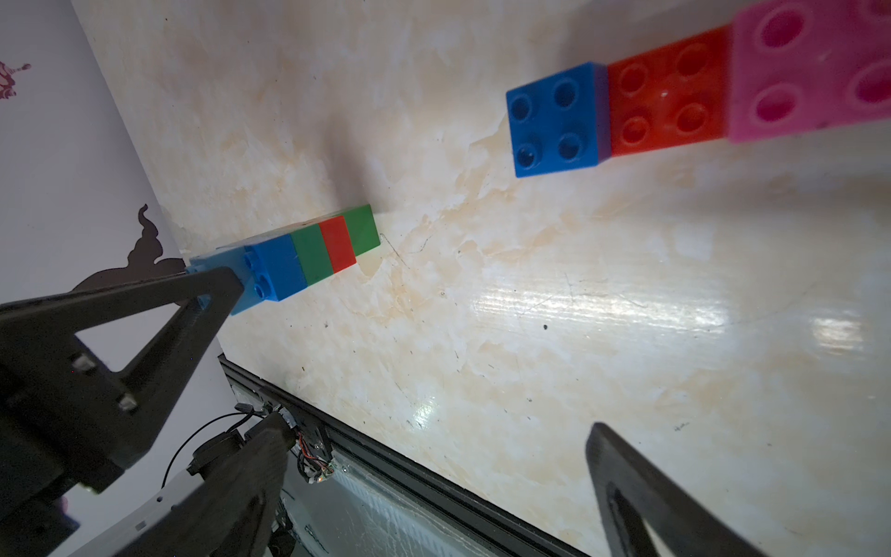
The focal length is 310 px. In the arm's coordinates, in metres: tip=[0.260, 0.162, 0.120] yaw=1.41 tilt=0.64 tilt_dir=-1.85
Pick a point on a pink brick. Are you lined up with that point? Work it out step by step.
Pink brick: pixel (781, 37)
Spot straight below the gripper: (556, 298)
Error right in the picture ≈ 0.054 m
Error up in the picture ≈ 0.103 m
Picture right, in the arm's axes = (cos(yaw), sin(yaw)) = (cos(1.41), sin(1.41)) = (0.160, 0.987)
Picture up, in the arm's axes = (-sin(yaw), cos(yaw)) = (-0.987, 0.160)
Move = error right × picture right + error up × picture up = 0.054 × (0.160, 0.987) + 0.103 × (-0.987, 0.160) = (-0.093, 0.070) m
Target = tip + move = (0.260, 0.162) + (-0.093, 0.070) = (0.167, 0.232) m
Length of the move = √((-0.093)² + 0.070²) = 0.116 m
Lined up (within 0.02 m)? 0.116 ≥ 0.02, so no
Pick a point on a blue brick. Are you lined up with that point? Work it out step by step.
Blue brick: pixel (558, 109)
Spot straight below the gripper: (556, 298)
Error right in the picture ≈ 0.003 m
Error up in the picture ≈ 0.090 m
Picture right, in the arm's axes = (cos(yaw), sin(yaw)) = (cos(1.41), sin(1.41)) = (0.160, 0.987)
Picture up, in the arm's axes = (-sin(yaw), cos(yaw)) = (-0.987, 0.160)
Move = error right × picture right + error up × picture up = 0.003 × (0.160, 0.987) + 0.090 × (-0.987, 0.160) = (-0.088, 0.017) m
Target = tip + move = (0.260, 0.162) + (-0.088, 0.017) = (0.172, 0.179) m
Length of the move = √((-0.088)² + 0.017²) = 0.090 m
Lined up (within 0.02 m)? 0.090 ≥ 0.02, so no
